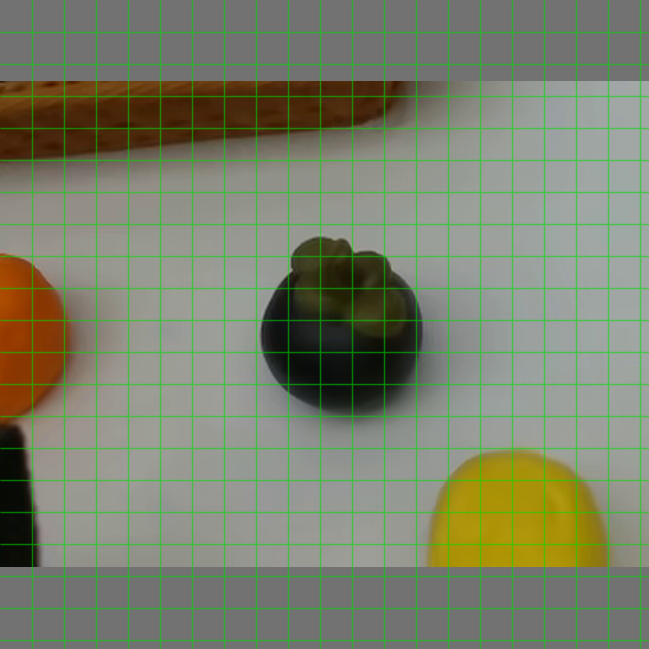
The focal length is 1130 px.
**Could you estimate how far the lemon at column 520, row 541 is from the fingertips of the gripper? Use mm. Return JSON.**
{"estimate_mm": 230}

